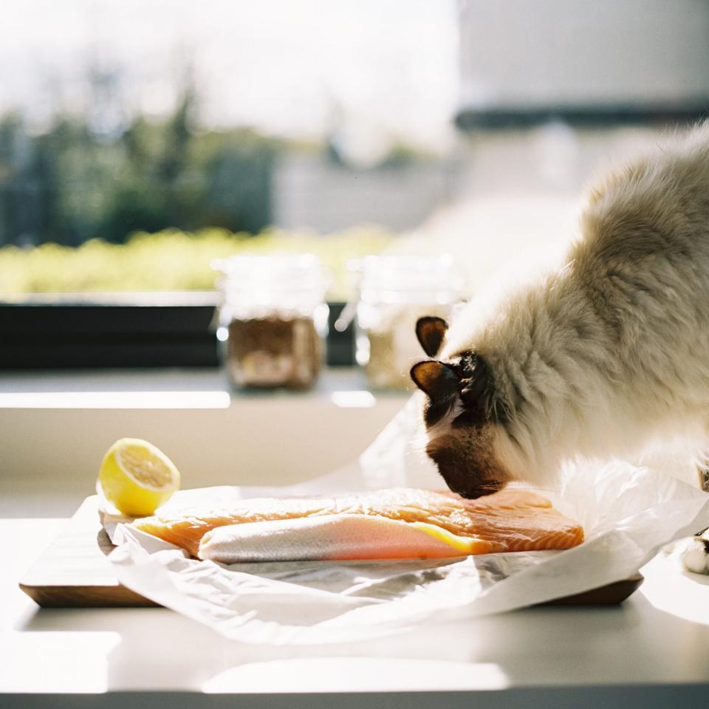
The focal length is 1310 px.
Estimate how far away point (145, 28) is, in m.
1.40
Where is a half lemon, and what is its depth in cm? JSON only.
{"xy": [137, 477], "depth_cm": 101.9}
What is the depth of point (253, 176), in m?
1.43
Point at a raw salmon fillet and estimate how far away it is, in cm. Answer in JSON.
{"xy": [368, 525], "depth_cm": 93.0}
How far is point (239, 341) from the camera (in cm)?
123.2
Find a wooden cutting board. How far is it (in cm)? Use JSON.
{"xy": [100, 583], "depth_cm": 88.0}
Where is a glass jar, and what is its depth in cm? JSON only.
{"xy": [273, 319], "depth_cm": 122.0}
